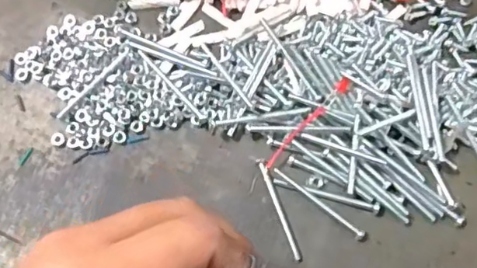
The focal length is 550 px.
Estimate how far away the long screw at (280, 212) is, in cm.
29.3
